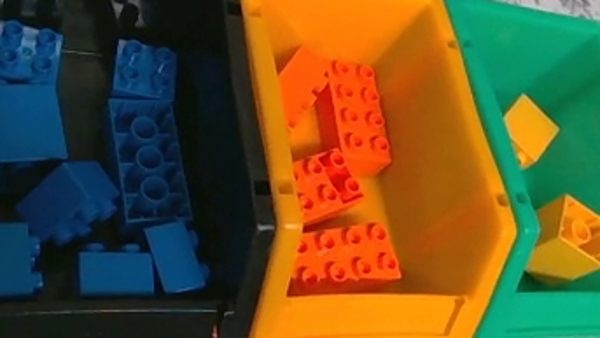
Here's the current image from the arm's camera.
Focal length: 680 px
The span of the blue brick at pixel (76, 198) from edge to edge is 1.1 inches.
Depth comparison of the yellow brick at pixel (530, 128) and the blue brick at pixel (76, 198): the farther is the yellow brick.
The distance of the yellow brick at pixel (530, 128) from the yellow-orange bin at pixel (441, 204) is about 4.3 inches.
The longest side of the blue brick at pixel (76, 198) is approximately 1.6 inches.
